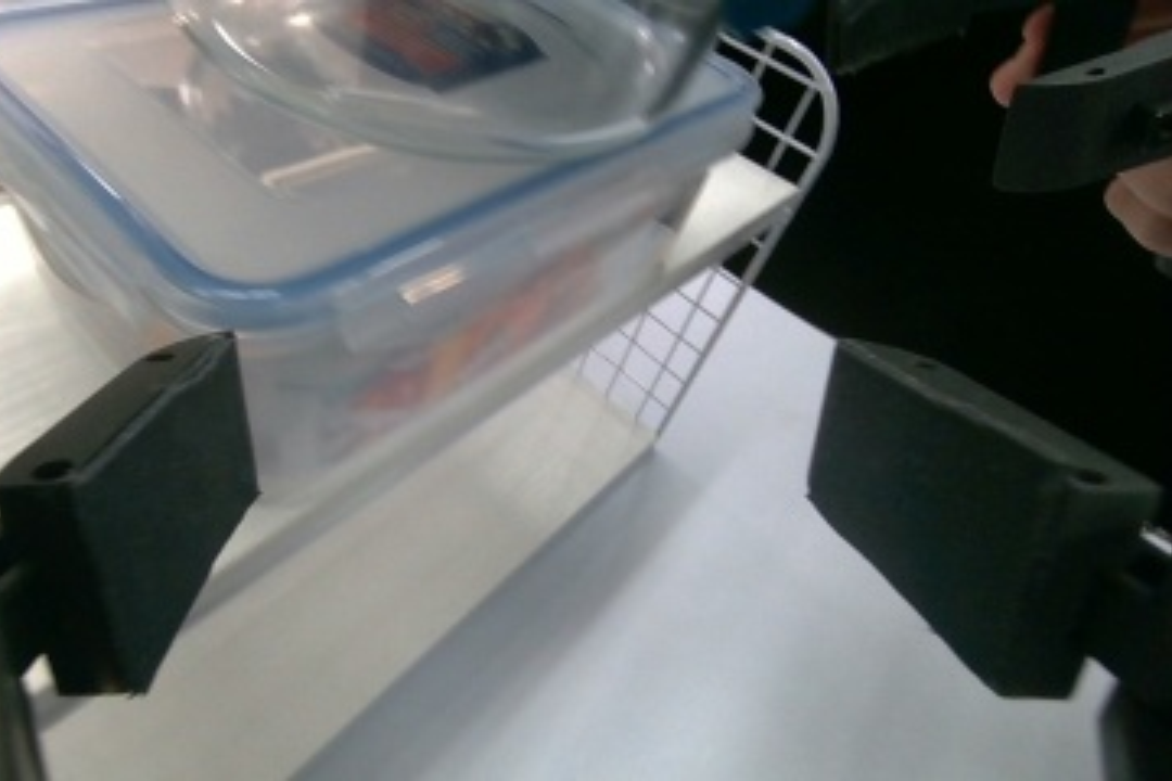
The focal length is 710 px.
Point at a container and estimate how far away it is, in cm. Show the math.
Position in the image: (447, 76)
Edge pixels: (239, 79), (685, 79)
Apparent size = 685 − 239 = 446 px
Actual size ≈ 12.1 cm
Distance = focal length × actual size / apparent size = 710 × 12.1 / 446 = 19.3 cm
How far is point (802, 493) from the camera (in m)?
0.47
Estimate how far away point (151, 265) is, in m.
0.12
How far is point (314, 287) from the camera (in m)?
0.12
